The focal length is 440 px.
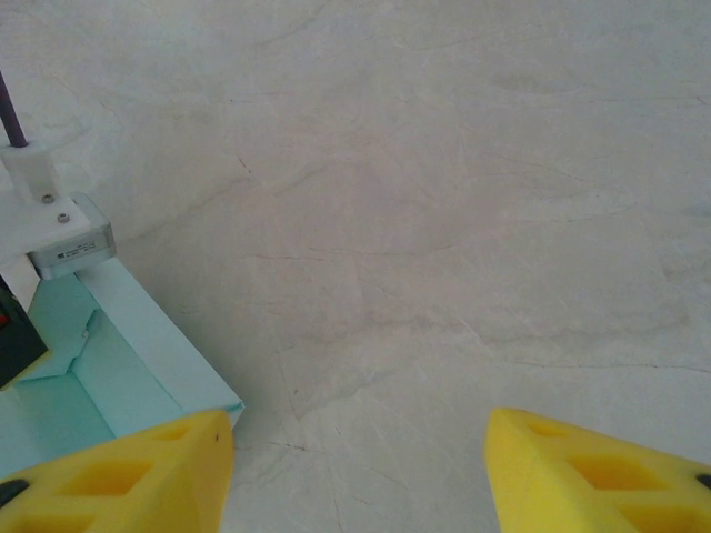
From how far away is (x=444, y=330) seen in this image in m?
0.235

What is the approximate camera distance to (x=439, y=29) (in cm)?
29.0

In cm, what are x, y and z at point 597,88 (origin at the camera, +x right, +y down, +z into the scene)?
(13.8, -10.0, 24.1)

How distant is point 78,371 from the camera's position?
12.45 inches

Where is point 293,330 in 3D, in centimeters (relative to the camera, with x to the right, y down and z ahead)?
(-3.5, 3.8, 26.8)

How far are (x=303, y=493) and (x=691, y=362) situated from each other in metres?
0.201

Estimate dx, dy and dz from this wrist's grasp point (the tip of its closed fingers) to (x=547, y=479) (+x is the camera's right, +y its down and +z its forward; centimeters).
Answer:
(2.8, -0.3, -2.8)

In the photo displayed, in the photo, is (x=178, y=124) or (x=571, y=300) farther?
(x=178, y=124)

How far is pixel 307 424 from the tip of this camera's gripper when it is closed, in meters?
0.167

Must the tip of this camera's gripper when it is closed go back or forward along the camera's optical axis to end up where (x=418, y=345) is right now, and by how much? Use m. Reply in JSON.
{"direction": "forward", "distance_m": 0.145}

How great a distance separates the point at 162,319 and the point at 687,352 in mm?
269

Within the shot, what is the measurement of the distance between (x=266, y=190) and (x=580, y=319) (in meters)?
0.211

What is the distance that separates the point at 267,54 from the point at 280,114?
62mm

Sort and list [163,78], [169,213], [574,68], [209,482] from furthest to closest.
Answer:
[163,78], [169,213], [574,68], [209,482]

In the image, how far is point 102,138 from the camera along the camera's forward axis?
39.0 cm

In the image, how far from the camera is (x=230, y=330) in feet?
0.934

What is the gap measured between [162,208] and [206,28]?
0.170 m

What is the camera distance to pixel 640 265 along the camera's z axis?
0.688 feet

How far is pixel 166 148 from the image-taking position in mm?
355

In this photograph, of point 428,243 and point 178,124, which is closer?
point 428,243

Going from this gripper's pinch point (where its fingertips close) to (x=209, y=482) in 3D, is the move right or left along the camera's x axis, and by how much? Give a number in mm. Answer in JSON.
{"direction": "left", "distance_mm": 28}

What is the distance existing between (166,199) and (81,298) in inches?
3.87

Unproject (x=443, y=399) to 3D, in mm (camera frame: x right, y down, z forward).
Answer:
(48, 68, 226)

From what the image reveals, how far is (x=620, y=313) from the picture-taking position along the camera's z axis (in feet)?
0.680

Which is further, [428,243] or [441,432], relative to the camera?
[428,243]

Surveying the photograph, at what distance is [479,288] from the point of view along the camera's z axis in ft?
0.770

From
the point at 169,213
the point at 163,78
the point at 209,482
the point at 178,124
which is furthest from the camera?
the point at 163,78
